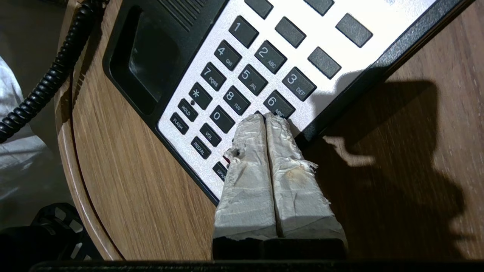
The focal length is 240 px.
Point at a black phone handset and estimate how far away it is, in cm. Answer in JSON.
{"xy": [89, 11], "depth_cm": 20.2}
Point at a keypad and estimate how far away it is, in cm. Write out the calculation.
Position in the image: (251, 78)
Edges: (242, 70), (262, 89)
Size in the image = sqrt((262 - 242)^2 + (89 - 70)^2) = 28 px
Real size ≈ 1.4 cm
Distance from the camera = focal length * real size / size in the image = 240 * 1.4 / 28 = 12.0 cm
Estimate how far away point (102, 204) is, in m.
0.248
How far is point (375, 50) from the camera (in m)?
0.096
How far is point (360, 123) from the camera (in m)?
0.142
